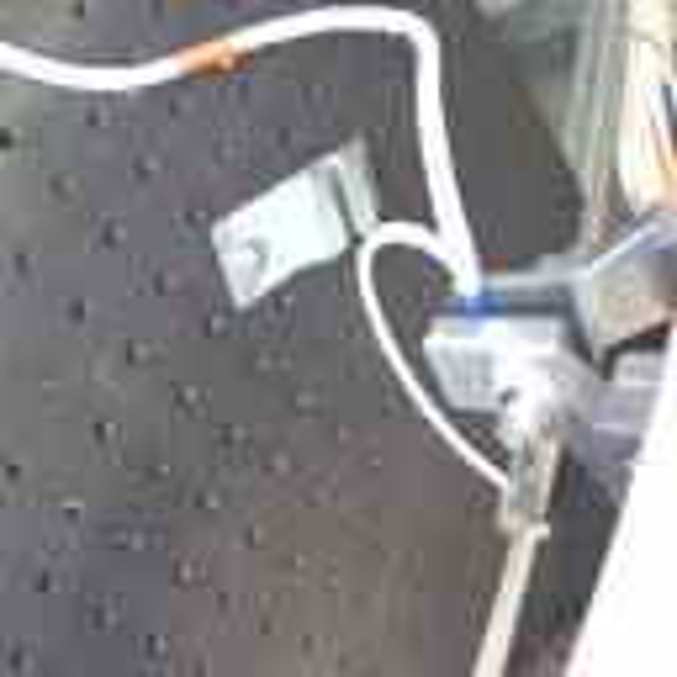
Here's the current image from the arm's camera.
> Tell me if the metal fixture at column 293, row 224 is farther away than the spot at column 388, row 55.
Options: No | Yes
No
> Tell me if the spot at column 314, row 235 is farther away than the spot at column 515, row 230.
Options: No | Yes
No
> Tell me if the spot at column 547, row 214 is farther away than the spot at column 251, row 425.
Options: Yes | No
Yes
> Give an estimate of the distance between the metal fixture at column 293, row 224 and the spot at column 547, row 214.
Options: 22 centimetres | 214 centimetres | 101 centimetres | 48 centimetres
22 centimetres
